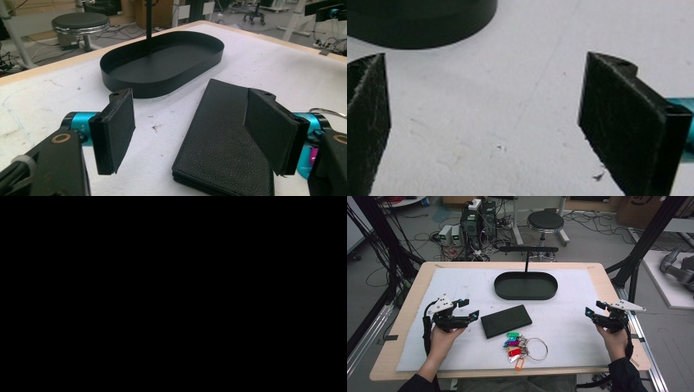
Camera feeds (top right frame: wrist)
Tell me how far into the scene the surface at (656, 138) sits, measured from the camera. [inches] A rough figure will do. Roughly 3 inches.
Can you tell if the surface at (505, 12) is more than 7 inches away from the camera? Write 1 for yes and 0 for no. 1
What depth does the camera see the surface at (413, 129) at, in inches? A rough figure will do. Roughly 9 inches.
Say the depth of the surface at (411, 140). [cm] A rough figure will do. Roughly 22 centimetres.
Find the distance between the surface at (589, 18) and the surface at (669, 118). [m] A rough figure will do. Roughly 0.27 metres.
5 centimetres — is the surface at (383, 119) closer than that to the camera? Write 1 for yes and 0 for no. 0
